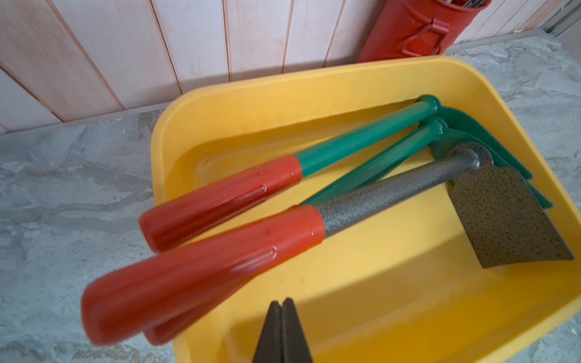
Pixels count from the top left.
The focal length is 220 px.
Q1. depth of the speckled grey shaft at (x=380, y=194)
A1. Depth: 165 mm.

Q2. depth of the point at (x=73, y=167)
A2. Depth: 211 mm.

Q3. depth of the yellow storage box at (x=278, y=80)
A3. Depth: 197 mm.

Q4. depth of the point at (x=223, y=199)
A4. Depth: 137 mm.

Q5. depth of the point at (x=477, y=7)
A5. Depth: 217 mm.

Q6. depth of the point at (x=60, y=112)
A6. Depth: 231 mm.

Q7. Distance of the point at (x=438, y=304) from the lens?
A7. Its depth is about 225 mm.

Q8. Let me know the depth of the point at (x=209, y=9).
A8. Somewhere near 211 mm.

